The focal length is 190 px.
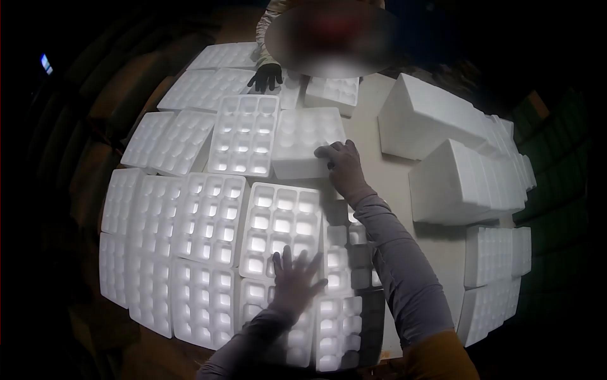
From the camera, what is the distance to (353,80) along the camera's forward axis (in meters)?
0.638

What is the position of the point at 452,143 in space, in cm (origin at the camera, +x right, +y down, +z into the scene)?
(39.9, -14.2, 39.9)

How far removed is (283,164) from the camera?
0.462 m

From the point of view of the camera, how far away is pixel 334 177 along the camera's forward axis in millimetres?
380

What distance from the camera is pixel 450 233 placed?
1.881 feet

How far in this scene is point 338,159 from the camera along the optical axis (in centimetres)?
37.4

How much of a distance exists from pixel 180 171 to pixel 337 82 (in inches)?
24.35

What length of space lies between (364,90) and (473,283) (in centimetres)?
92.6

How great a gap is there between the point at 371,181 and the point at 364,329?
1.509 feet

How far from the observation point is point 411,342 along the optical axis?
0.606ft

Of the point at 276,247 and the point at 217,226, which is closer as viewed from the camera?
the point at 217,226

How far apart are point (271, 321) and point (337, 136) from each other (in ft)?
1.489

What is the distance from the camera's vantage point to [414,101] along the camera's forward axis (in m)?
0.424

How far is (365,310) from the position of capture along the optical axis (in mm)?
410

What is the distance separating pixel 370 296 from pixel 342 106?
607mm

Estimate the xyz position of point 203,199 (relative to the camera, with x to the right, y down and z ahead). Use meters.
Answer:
(-0.273, 0.010, 0.468)

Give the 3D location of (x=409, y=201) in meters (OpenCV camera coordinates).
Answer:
(0.355, 0.020, 0.599)

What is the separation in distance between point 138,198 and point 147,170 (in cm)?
9.8

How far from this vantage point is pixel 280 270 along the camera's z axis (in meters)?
0.427

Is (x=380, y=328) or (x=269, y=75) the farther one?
(x=269, y=75)

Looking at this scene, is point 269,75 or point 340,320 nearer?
point 340,320
